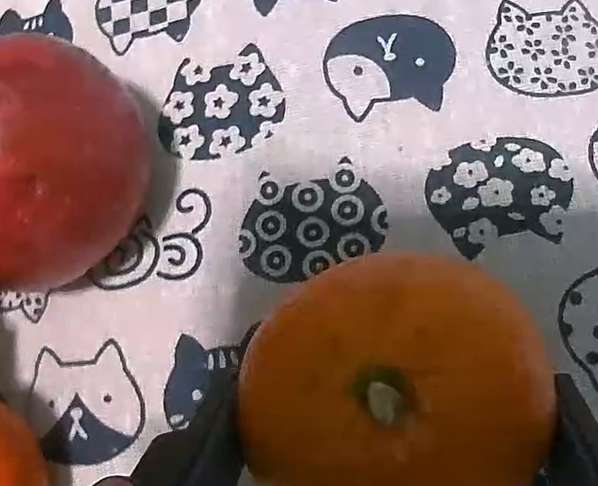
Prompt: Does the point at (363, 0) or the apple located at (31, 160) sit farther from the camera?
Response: The point at (363, 0).

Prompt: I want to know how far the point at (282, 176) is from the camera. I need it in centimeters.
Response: 16.1 cm.

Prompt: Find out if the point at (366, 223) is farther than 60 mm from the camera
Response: Yes.

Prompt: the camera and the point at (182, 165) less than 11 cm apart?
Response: No.

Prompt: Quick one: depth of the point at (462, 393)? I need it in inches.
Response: 3.4 in.

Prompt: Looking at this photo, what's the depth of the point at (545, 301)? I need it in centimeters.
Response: 13.3 cm.

